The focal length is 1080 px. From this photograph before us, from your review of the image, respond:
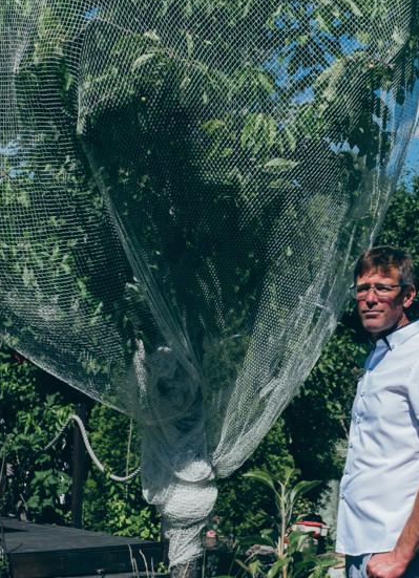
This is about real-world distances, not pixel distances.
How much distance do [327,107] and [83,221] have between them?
1.05 meters

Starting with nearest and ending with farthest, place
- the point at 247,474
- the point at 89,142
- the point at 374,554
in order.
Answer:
the point at 247,474 < the point at 374,554 < the point at 89,142

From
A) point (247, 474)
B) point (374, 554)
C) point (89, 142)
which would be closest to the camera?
point (247, 474)

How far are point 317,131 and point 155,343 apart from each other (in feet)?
3.87

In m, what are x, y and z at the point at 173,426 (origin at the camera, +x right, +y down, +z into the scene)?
(-0.16, 0.61, 4.83)

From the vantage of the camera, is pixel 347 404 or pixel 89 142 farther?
pixel 347 404

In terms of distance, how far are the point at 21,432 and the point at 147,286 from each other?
5.10m

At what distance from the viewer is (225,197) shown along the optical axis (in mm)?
4208

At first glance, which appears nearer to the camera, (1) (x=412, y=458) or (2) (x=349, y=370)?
(1) (x=412, y=458)

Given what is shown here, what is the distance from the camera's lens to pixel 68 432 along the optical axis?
9.54m

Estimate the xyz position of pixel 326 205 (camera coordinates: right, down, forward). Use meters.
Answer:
(0.46, -0.33, 4.28)

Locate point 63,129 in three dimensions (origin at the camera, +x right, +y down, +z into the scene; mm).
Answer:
(-547, -602, 4111)

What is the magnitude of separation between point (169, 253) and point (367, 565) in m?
1.71

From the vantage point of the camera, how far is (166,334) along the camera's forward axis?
4511 mm

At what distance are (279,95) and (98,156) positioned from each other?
72cm

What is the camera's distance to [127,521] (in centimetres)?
968

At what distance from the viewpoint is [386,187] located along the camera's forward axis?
448cm

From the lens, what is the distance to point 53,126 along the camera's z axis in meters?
4.11

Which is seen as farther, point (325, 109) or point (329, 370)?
point (329, 370)

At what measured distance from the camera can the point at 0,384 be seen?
912 cm

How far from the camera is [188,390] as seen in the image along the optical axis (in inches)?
186

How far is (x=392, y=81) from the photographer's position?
4.19m

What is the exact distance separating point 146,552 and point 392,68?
4.18m
